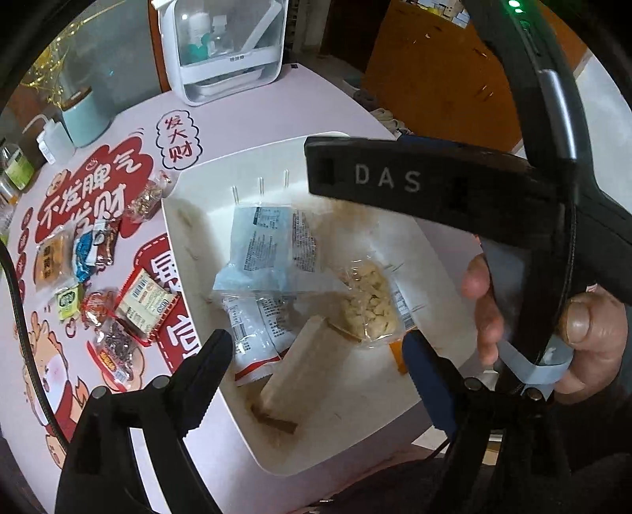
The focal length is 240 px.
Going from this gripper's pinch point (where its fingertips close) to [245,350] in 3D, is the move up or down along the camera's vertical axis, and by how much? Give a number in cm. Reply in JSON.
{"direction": "down", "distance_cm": 4.1}

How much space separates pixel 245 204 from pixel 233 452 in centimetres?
32.1

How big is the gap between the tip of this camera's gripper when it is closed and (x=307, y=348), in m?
0.09

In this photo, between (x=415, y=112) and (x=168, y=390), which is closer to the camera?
(x=168, y=390)

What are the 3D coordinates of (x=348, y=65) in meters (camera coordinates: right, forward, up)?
(0.424, 2.173, 2.453)

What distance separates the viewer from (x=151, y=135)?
0.36 meters

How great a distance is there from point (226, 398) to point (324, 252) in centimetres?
21.2

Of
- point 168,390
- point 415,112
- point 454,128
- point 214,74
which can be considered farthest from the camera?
point 415,112

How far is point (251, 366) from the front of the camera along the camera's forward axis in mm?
214

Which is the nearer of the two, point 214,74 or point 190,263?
point 190,263

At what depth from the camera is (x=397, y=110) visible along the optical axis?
1609 mm

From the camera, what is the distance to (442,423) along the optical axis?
65mm

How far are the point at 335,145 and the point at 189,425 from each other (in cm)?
10.7

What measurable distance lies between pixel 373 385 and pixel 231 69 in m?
0.61

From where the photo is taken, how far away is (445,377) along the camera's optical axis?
2.99 inches

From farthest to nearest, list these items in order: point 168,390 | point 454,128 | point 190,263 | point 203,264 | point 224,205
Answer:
point 454,128 > point 224,205 > point 203,264 > point 190,263 > point 168,390

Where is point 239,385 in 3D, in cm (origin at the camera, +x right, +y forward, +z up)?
(-7.0, 20.3, -11.1)

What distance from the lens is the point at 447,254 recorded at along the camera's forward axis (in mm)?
352

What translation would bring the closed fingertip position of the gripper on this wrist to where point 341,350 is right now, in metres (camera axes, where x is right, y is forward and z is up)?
(0.027, 0.096, -0.045)

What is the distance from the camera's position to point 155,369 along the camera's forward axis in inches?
8.92

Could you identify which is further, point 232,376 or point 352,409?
point 352,409

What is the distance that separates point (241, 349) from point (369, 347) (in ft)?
0.49

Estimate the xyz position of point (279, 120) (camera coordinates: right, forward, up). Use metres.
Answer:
(-0.069, 0.413, 0.289)

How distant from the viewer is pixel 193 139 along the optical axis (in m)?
0.37

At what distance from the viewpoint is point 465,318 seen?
0.719 ft

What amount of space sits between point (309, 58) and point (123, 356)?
3219 millimetres

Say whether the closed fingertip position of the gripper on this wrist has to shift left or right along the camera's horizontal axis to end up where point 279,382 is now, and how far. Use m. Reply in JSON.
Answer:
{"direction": "left", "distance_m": 0.031}
